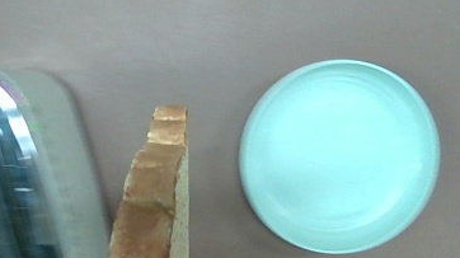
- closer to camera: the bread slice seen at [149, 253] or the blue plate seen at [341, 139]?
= bread slice
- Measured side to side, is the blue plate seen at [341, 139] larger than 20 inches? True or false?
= false
